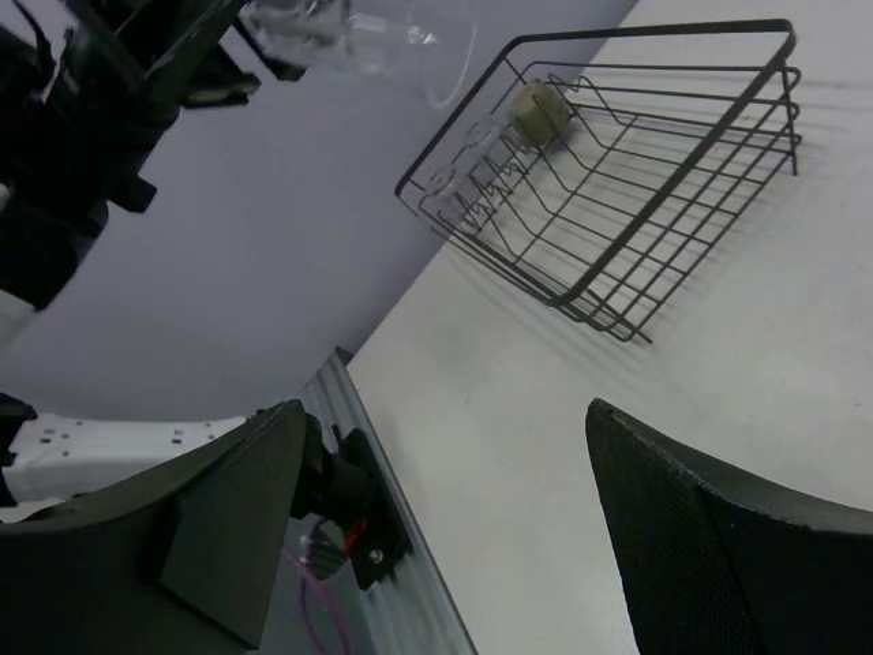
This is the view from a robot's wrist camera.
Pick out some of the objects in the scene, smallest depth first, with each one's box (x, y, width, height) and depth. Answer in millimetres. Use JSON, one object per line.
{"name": "black wire dish rack", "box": [396, 19, 405, 322], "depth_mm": 543}
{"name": "green sponge", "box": [510, 79, 63, 68], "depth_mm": 642}

